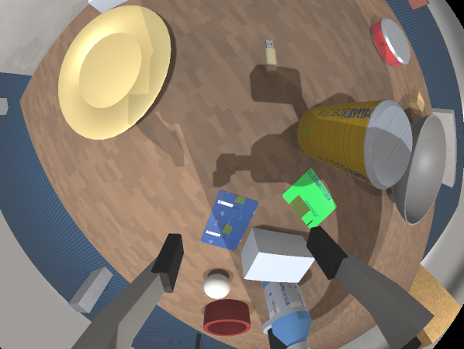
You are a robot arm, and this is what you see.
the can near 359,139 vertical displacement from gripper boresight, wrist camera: Up: 7.5 cm.
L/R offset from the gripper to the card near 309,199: Right: 10.4 cm.
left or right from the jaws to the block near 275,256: Right.
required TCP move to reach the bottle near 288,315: Right: 7.4 cm, then down: 15.5 cm, then forward: 2.1 cm.
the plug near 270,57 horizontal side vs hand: Right.
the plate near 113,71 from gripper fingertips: 24.7 cm.
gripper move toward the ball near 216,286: Left: 2.4 cm, then down: 14.1 cm, then forward: 7.7 cm.
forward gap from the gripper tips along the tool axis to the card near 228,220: 10.7 cm.
